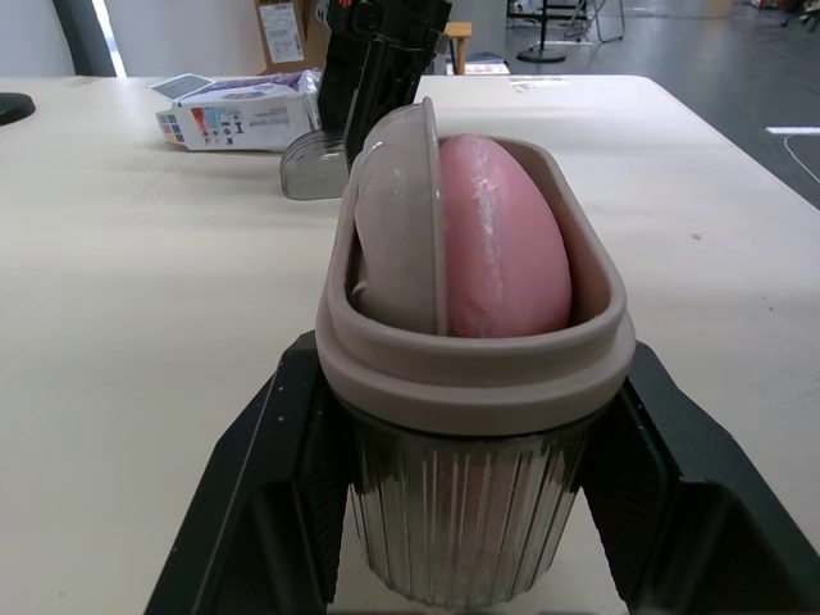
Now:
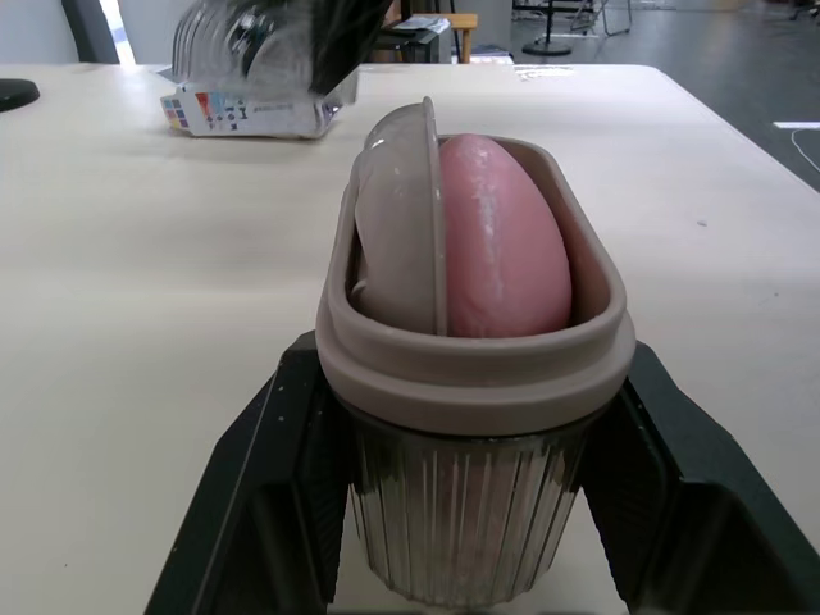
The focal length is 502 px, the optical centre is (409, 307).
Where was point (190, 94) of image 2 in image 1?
[185, 109]
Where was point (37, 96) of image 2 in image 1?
[33, 110]
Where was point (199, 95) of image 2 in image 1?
[194, 110]
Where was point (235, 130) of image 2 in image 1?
[230, 144]
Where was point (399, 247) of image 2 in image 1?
moved
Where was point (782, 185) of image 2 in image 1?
[776, 196]
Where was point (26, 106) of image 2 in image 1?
[22, 121]
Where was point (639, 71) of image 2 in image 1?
[633, 81]
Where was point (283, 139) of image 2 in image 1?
[280, 152]
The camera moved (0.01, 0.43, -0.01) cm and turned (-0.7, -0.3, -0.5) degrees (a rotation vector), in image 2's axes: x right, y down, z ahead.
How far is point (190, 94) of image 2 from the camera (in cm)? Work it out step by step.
Same point in image 1: (185, 109)
Lens distortion: small
With the camera's turn undone = (185, 109) rotated by (0.7, 0.3, 0.5) degrees = (189, 100)
Parallax in y = 100 - 94 = 6 px, too small to triangulate
Depth ≈ 34.7 cm
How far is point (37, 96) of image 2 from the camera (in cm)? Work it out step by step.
Same point in image 1: (33, 110)
Lens distortion: small
With the camera's turn undone = (33, 110) rotated by (0.7, 0.3, 0.5) degrees = (37, 100)
Parallax in y = 100 - 96 = 4 px, too small to triangulate
Depth ≈ 46.0 cm
